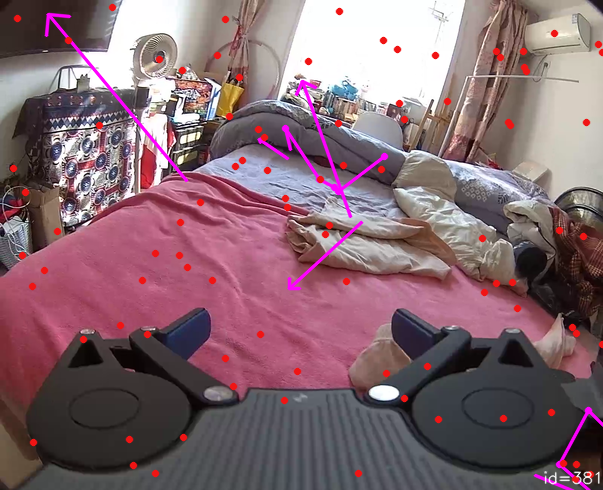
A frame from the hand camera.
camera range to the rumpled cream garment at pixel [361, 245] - 54 cm
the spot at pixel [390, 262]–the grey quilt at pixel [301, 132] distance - 76 cm
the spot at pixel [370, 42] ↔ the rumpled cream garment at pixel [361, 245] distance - 301 cm
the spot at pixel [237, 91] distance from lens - 210 cm
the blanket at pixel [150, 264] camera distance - 32 cm
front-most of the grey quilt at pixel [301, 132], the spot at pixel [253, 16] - the grey quilt at pixel [301, 132]
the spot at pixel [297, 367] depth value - 27 cm
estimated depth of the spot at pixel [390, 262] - 51 cm
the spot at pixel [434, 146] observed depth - 227 cm
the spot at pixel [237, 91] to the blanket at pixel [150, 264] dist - 226 cm
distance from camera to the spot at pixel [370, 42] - 245 cm
